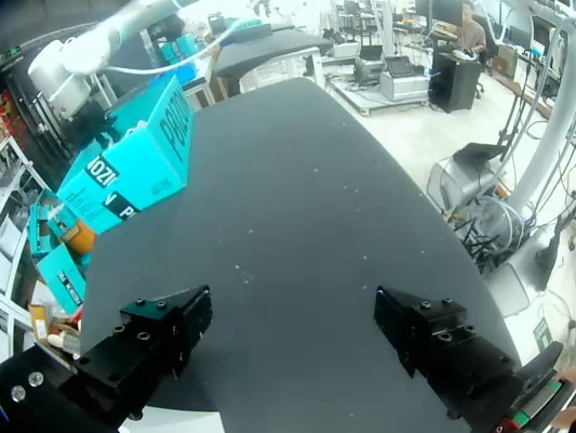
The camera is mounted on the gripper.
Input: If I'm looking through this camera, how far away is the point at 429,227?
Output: 27.0 centimeters
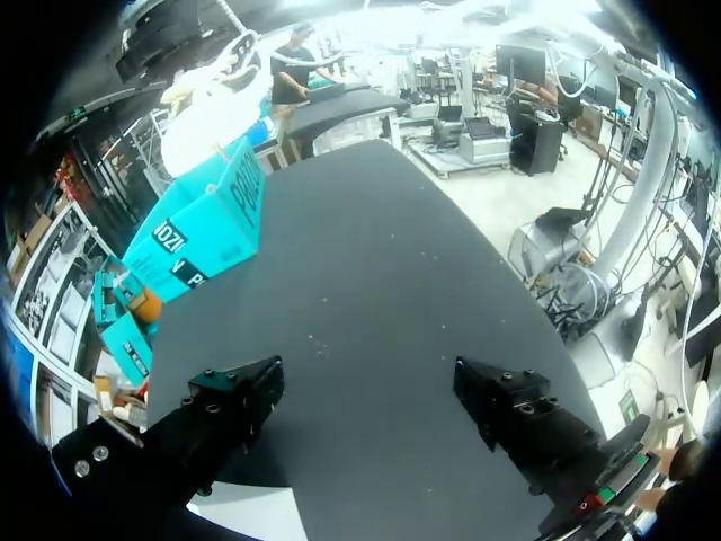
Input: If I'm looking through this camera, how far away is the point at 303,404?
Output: 24.3 centimeters
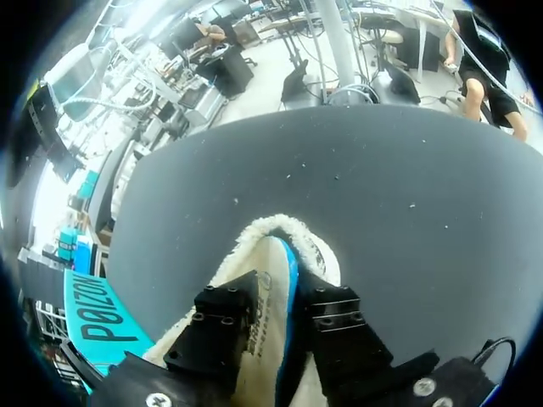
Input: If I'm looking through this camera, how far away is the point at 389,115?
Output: 15.4 centimeters
